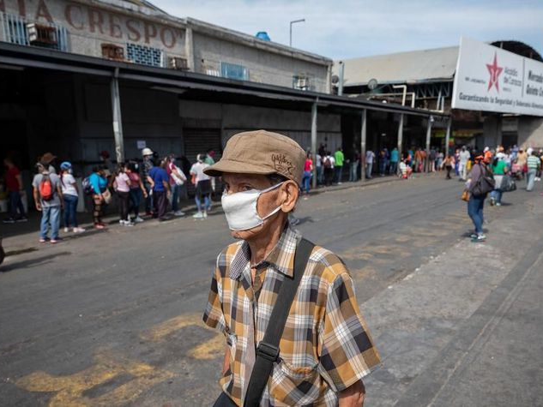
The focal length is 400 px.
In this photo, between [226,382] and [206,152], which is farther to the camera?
[206,152]

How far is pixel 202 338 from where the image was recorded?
401 centimetres

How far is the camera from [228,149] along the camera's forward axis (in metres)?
1.61

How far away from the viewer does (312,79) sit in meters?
22.9

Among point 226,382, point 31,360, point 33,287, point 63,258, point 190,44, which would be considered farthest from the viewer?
point 190,44

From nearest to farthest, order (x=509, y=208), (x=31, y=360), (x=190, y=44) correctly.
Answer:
(x=31, y=360), (x=509, y=208), (x=190, y=44)

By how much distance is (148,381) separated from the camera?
326cm

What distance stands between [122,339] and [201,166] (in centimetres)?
758

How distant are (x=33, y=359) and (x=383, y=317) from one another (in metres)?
3.54

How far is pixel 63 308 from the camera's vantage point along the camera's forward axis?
4870 millimetres

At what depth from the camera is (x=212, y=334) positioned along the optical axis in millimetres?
4103

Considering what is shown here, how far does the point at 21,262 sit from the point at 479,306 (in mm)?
7301

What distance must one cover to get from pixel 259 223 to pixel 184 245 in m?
6.60

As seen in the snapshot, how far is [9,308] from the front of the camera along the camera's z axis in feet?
16.1

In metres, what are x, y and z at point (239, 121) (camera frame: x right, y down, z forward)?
(-1.43, -3.70, 17.80)

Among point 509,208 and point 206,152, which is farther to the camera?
point 206,152

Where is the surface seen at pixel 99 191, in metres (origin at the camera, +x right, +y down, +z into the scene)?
(-4.23, -0.30, 9.71)

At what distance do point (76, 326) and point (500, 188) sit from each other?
11.8 meters

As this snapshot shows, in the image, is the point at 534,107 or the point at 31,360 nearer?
the point at 31,360

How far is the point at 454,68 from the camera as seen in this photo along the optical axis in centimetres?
2970

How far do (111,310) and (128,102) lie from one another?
1027 centimetres

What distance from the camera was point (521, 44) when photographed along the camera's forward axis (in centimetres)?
3345

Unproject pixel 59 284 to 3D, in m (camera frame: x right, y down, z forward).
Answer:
(-3.13, 1.19, 5.82)
